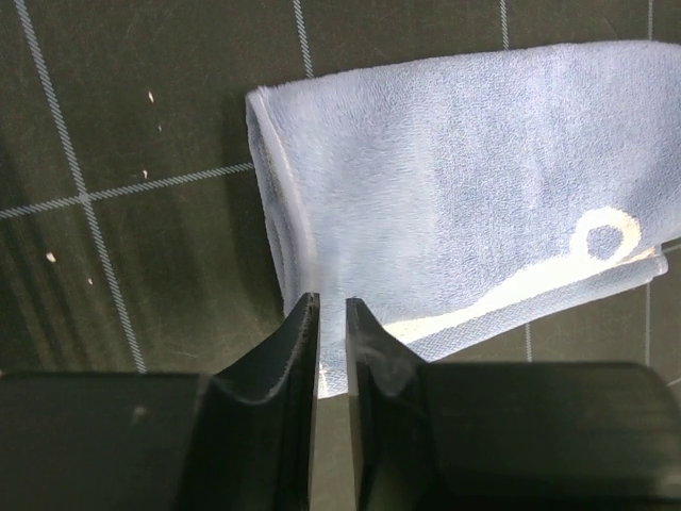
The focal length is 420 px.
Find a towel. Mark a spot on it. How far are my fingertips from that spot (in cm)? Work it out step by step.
Where the fingertips would meet: pixel (332, 309), depth ≈ 14.9 cm
Towel: pixel (481, 194), depth ≈ 20.1 cm
Ahead = object depth − fingertip depth = 20.1 − 14.9 = 5.2 cm
Right of the fingertips ≈ 7.1 cm
Down from the fingertips ≈ -4.9 cm
Distance = √(ahead² + right² + down²) = √(5.2² + 7.1² + (-4.9)²) = 10.1 cm
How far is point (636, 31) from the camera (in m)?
0.244
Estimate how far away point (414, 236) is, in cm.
19.3
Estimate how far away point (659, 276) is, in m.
0.290
